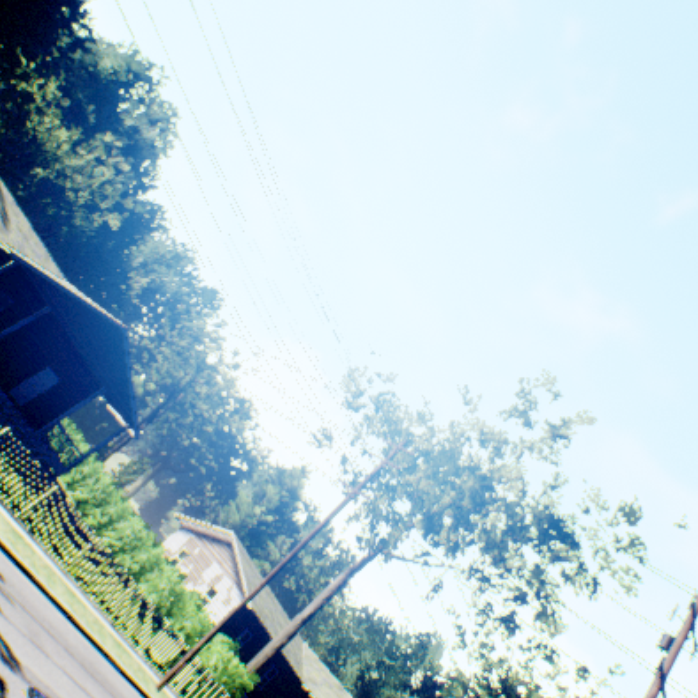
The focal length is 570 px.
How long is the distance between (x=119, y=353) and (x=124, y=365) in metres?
0.74

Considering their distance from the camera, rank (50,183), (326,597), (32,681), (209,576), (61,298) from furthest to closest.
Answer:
(50,183), (209,576), (326,597), (61,298), (32,681)

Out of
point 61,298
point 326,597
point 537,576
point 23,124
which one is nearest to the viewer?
point 61,298

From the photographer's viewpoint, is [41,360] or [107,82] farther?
[107,82]

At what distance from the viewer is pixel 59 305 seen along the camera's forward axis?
26793mm

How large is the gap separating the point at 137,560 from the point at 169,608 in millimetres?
4764

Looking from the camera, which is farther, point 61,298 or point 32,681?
point 61,298

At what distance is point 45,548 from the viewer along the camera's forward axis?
18.5 metres

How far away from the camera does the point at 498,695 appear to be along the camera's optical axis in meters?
53.3

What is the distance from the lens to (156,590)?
31817 mm

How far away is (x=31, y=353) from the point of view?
31469mm

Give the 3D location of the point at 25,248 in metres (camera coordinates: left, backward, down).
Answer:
(17.35, -31.04, -5.69)

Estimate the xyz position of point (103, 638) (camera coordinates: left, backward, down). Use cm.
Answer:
(678, -1764, 783)

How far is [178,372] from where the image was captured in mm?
77784

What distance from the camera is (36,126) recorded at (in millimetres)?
55664

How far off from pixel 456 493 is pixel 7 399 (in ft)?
70.8

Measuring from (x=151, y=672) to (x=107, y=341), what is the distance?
567 inches

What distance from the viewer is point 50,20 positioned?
53.2m

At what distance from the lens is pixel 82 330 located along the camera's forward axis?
2779 cm

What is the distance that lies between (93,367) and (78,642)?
1590cm

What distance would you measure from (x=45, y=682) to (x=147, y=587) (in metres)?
20.8

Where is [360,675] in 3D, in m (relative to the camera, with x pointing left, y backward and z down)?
(-1.99, -87.27, 44.56)
